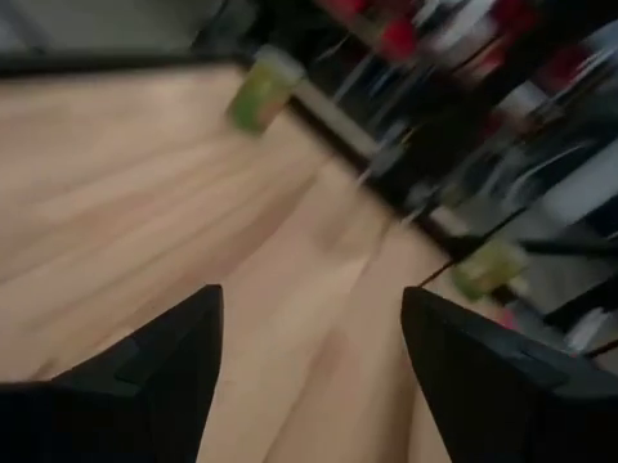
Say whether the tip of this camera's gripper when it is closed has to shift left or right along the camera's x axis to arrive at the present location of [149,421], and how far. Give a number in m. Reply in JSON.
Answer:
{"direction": "left", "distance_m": 0.026}

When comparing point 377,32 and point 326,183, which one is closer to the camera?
point 326,183

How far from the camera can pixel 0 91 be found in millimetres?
358

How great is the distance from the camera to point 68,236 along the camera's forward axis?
1.007 ft

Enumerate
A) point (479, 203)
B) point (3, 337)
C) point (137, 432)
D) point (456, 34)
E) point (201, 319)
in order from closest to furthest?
point (137, 432)
point (201, 319)
point (3, 337)
point (456, 34)
point (479, 203)

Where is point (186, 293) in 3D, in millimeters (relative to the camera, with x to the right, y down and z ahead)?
(-103, 52, 341)

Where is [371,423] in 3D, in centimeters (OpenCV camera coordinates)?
(5.5, 17.2, 37.3)

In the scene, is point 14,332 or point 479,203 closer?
point 14,332

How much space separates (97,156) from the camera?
0.381 metres

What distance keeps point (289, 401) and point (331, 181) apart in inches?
15.65

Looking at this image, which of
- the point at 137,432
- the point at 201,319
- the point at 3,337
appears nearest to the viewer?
the point at 137,432

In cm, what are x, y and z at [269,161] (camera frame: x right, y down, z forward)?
(-5.6, -9.8, 58.4)

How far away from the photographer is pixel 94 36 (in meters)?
2.217

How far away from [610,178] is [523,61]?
4.112 meters

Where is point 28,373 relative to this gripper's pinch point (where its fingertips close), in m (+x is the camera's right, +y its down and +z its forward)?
(-0.168, 0.064, 0.122)

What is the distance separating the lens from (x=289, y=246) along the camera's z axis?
0.475 metres

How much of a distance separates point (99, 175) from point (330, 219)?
0.305 m

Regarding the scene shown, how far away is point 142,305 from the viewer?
309 millimetres

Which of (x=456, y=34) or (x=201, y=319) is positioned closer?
(x=201, y=319)

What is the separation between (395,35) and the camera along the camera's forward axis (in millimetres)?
2923

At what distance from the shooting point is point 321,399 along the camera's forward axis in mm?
357

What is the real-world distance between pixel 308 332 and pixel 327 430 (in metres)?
0.091

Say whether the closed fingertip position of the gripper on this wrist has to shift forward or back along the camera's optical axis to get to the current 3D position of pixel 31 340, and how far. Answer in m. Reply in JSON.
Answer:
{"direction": "forward", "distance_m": 0.135}

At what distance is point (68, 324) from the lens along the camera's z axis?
264 millimetres

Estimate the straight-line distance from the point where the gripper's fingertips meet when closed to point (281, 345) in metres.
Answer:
0.273

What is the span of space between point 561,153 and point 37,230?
14.831 ft

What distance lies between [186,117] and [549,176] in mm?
4324
